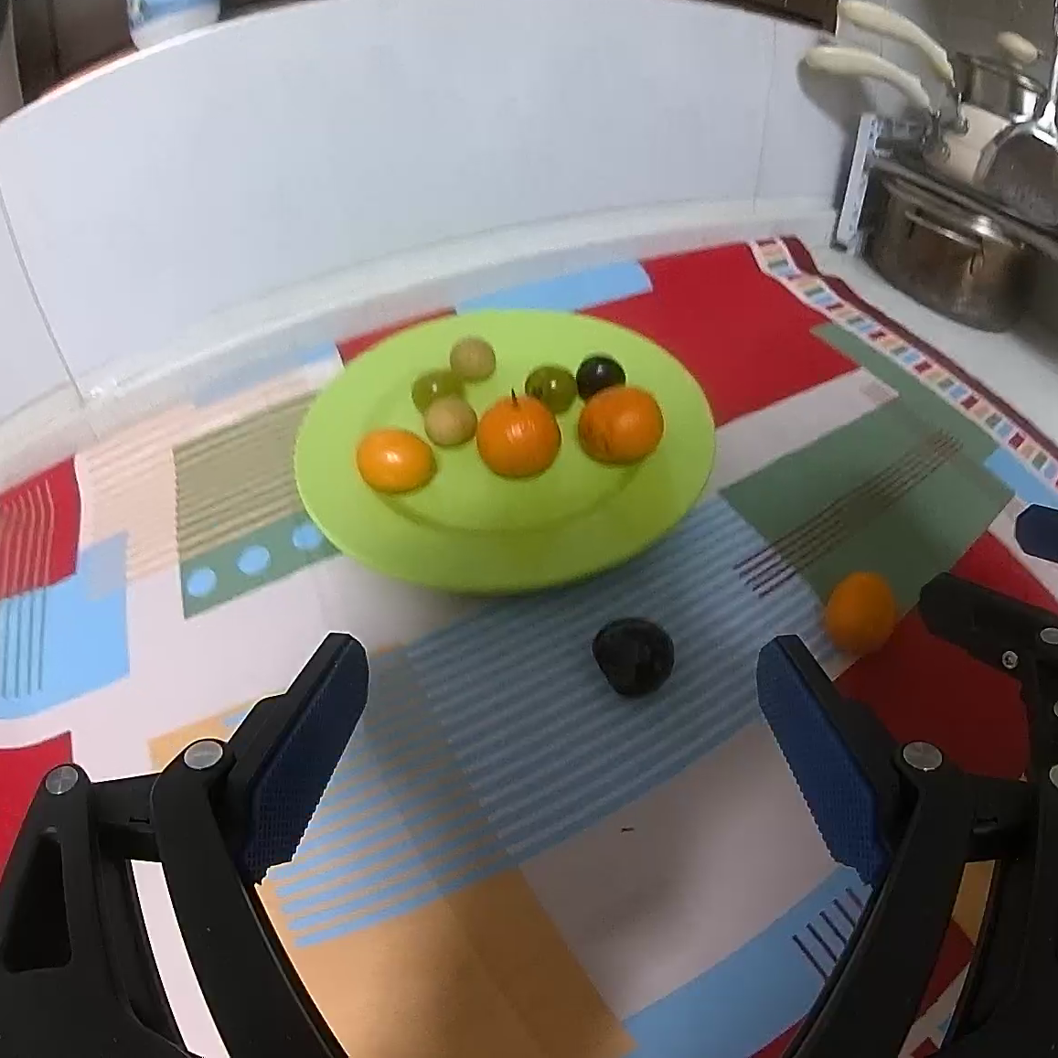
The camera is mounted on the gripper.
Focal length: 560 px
Between saying the patterned cloth at 753,309 is on the photo's right and saying it is on the photo's left, which is accurate, the first or the second?
the first
To stack the loose orange at 862,611 on top of the loose dark fruit at 634,657, which way across the picture must the loose orange at 862,611 be moved, right or left?
left
If a detector's box for the loose orange at 862,611 landed squarely on the loose dark fruit at 634,657, is the box displaced to the right or left of where it belongs?
left
If the patterned cloth at 753,309 gets towed away from the middle of the image, which side goes last, right or left?
left
